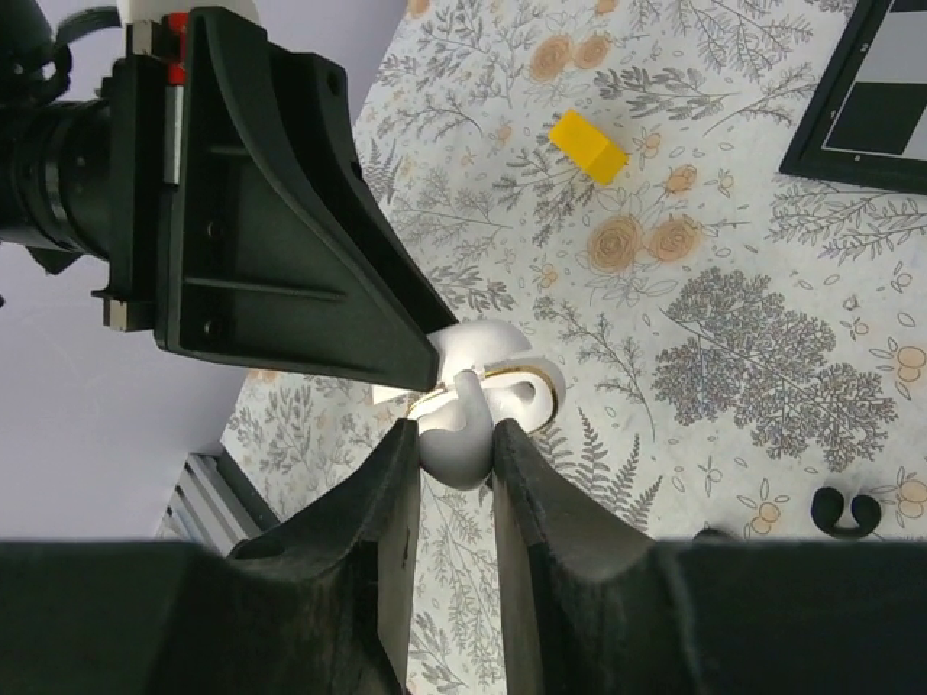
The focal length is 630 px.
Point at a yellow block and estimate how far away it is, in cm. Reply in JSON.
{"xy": [584, 144], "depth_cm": 41.1}
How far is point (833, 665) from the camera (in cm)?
3.0
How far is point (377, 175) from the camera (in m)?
0.615
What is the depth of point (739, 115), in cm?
36.7
